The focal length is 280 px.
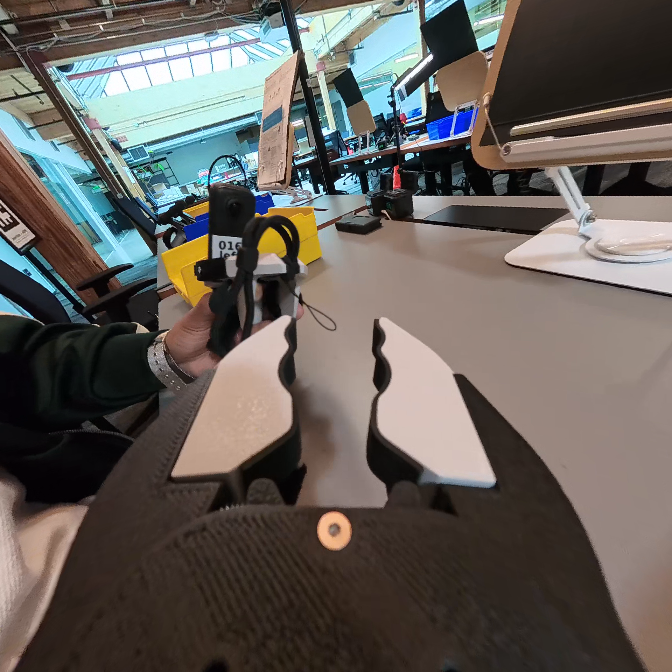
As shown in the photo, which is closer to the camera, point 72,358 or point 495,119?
point 72,358

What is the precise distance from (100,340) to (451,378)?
357mm

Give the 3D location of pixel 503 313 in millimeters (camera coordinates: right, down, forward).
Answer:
(185, -25, 312)

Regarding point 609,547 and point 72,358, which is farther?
point 72,358

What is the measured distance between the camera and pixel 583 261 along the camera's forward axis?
0.341 meters

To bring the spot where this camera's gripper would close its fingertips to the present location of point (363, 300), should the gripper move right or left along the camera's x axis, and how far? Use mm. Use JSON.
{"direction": "right", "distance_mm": 41}

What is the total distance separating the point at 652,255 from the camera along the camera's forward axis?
30.8 cm

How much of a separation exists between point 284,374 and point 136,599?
0.202ft

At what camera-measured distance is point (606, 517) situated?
0.505 feet

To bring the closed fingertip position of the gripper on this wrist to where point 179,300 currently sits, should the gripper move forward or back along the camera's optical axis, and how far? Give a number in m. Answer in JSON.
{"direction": "forward", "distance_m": 0.504}

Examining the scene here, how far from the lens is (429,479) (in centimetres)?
6.4

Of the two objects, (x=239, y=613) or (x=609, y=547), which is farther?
(x=609, y=547)

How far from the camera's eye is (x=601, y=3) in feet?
0.788

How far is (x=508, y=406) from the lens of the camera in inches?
8.75

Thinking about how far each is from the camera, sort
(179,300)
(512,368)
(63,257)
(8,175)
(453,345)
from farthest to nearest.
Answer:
(63,257)
(8,175)
(179,300)
(453,345)
(512,368)

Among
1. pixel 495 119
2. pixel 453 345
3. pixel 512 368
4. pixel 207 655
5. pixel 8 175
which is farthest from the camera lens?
pixel 8 175

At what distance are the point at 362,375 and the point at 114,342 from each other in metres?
0.266

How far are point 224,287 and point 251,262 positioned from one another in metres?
0.085

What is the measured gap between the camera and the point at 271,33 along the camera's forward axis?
188.35 inches

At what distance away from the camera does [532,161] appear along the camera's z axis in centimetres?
30.5

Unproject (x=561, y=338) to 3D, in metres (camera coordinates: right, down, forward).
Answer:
(0.210, 0.002, 0.263)

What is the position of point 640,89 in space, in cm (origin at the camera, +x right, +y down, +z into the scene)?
(24.2, -19.6, 22.4)

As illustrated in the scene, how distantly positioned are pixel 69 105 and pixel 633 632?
6839 mm

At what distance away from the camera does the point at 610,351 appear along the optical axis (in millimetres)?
237

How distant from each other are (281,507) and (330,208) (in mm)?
1072

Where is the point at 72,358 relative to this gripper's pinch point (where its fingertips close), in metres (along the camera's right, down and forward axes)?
(-0.281, 0.031, 0.156)

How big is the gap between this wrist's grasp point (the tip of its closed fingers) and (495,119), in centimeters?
35.2
